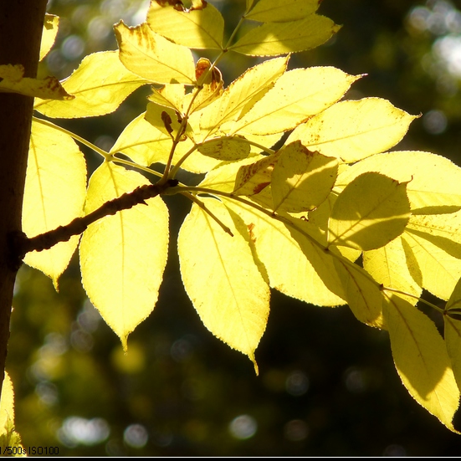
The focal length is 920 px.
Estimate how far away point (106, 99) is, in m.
0.355
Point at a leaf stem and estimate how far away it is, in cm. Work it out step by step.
Location: (301, 231)
Edge pixels: (181, 186), (442, 311)
Size in the image = √((442 − 181)² + (311 − 186)²) = 289 px
Actual size ≈ 10.0 cm
Distance = focal length × actual size / size in the image = 920 × 10.0 / 289 = 31.8 cm
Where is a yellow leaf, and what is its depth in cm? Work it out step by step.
Location: (123, 252)
Edge pixels: (120, 166), (126, 349)
Size in the image = √((126 − 120)² + (349 − 166)²) = 183 px
Actual size ≈ 7.2 cm
Distance = focal length × actual size / size in the image = 920 × 7.2 / 183 = 36.2 cm
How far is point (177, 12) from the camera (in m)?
0.309
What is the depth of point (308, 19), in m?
0.316
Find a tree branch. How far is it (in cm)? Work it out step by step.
Location: (84, 221)
Edge pixels: (12, 253), (176, 181)
Size in the image = √((176 − 12)² + (253 − 181)²) = 179 px
Actual size ≈ 6.4 cm
Distance = focal length × actual size / size in the image = 920 × 6.4 / 179 = 32.9 cm
